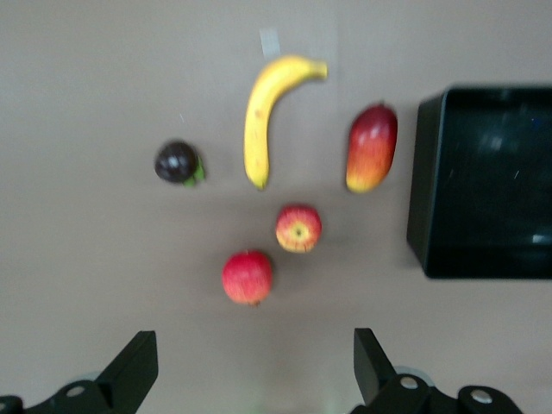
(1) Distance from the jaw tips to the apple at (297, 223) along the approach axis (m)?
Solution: 0.298
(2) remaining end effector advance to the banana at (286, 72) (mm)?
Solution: 292
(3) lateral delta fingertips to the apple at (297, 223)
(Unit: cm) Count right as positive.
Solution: 3.6
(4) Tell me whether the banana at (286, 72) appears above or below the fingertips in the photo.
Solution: above
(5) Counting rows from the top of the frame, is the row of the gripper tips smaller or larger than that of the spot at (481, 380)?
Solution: smaller
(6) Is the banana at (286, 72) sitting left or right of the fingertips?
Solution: right
